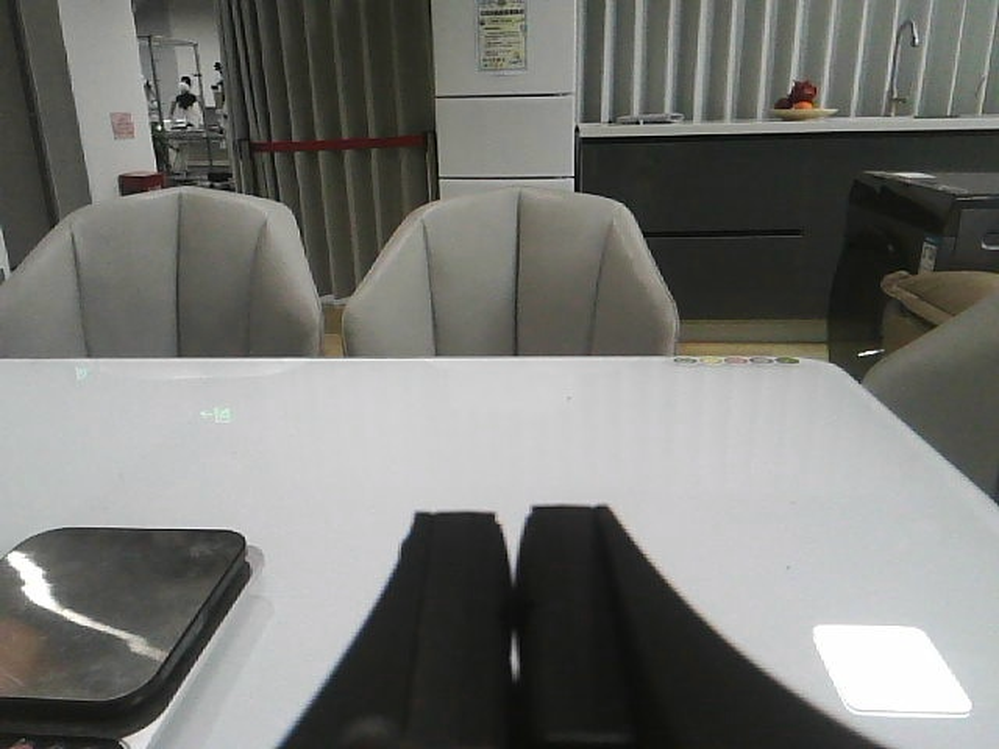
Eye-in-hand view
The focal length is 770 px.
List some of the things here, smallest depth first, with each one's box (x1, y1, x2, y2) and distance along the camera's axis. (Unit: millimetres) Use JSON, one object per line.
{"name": "white square sheet", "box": [813, 624, 972, 716], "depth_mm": 398}
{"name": "beige upholstered chair", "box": [863, 293, 999, 496], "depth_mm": 746}
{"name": "beige upholstered chair", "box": [343, 187, 679, 357], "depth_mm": 1187}
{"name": "beige upholstered chair", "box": [0, 187, 322, 357], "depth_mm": 1212}
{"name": "brown cushion", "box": [882, 272, 999, 353], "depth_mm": 1518}

